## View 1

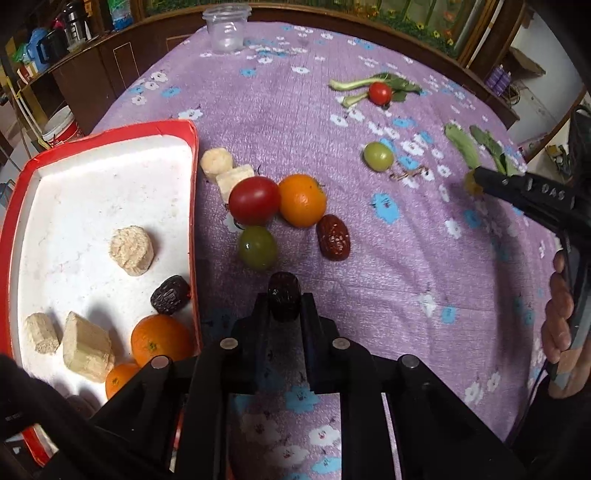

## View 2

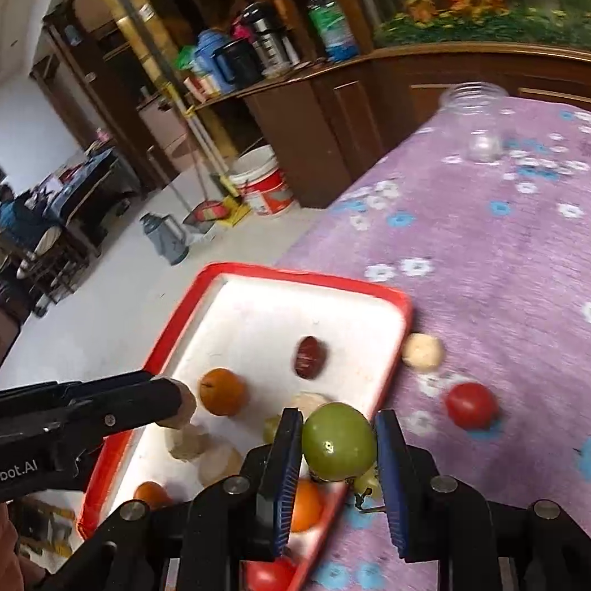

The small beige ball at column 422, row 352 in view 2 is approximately 0.030 m in width.
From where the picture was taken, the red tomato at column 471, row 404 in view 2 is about 0.195 m away.
